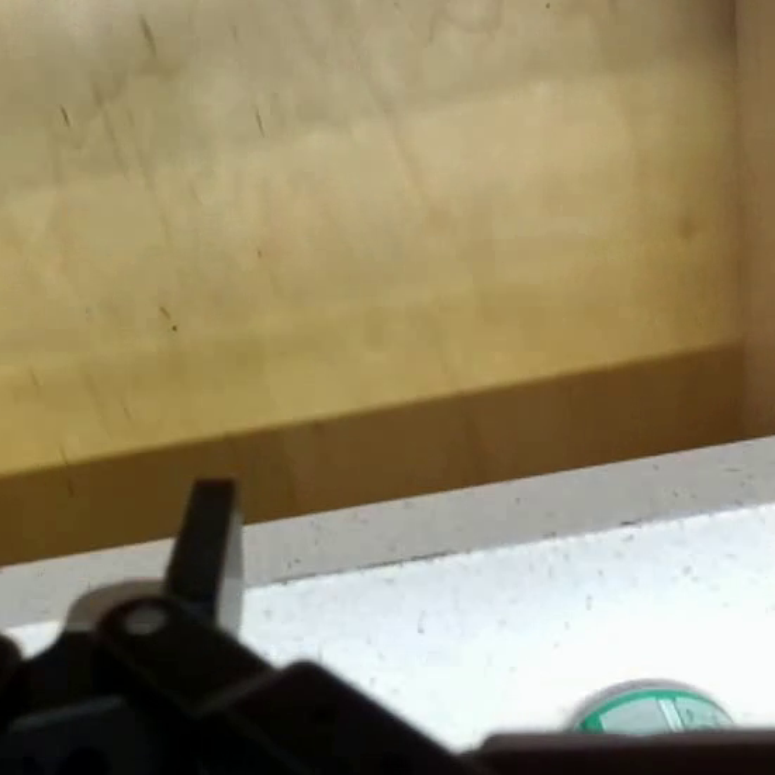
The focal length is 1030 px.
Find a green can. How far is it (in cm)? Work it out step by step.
Pixel: (656, 705)
Edges: (583, 707), (720, 707)
Apparent size = 720 - 583 = 137 px
True size: about 4.1 cm
Distance from the camera = focal length * true size / apparent size = 1030 * 4.1 / 137 = 30.8 cm
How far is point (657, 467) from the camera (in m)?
0.322
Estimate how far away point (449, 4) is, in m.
0.378
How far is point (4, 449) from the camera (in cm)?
46.2
